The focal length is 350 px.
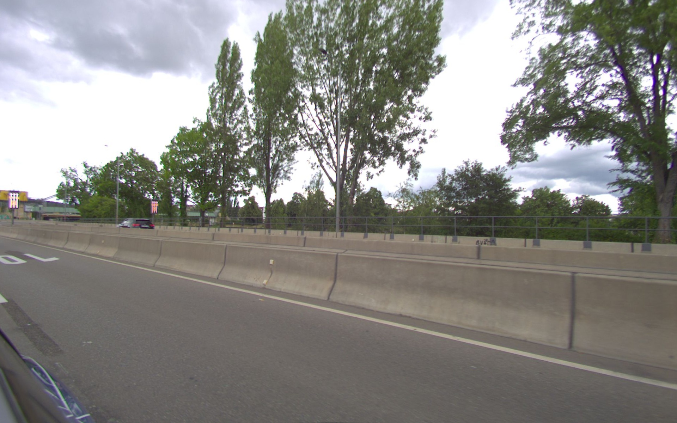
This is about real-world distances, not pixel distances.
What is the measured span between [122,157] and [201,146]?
28.8 metres

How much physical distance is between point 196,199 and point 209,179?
2712mm

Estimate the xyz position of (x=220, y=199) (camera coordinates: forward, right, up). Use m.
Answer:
(36.97, -11.85, 1.12)

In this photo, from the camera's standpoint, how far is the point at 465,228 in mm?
24288

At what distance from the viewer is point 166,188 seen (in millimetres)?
46428

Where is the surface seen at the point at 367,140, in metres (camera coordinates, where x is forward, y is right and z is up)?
(22.13, 2.18, 4.26)

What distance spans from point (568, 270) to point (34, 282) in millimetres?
10253

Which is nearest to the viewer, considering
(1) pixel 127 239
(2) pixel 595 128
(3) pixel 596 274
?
(3) pixel 596 274

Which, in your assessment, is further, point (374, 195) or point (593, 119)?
point (374, 195)

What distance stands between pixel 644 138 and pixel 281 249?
1698cm

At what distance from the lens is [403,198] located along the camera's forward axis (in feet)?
99.2

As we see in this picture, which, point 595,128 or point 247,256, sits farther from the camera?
point 595,128

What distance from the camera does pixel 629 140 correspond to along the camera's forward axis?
49.5 feet

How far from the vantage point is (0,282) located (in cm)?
802

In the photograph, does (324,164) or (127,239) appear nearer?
(127,239)

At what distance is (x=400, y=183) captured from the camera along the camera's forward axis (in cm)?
3016

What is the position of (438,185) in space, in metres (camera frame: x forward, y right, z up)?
(26.74, 8.00, 1.84)

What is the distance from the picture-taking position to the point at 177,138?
122 feet

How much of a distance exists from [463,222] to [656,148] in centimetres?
1091

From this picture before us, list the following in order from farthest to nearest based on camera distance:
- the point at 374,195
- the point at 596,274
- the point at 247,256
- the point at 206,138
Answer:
the point at 206,138 > the point at 374,195 > the point at 247,256 > the point at 596,274

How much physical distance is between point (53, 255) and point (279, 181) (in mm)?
21024

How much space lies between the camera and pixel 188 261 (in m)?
9.46

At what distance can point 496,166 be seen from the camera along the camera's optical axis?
24.5 metres
